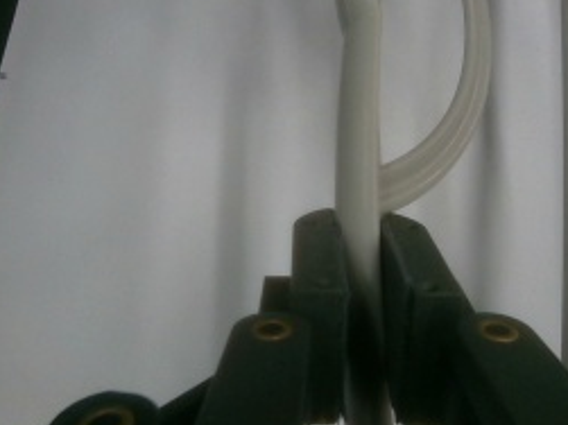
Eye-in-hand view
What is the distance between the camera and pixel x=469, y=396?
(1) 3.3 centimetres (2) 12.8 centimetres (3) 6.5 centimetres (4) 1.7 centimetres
3
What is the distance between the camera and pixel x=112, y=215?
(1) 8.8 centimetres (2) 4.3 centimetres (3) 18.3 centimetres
3
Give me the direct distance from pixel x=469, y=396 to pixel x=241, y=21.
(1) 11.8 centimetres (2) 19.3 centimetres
2
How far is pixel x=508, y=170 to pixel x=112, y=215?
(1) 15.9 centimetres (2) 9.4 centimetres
1
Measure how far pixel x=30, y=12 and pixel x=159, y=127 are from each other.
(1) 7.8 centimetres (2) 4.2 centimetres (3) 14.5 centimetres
1
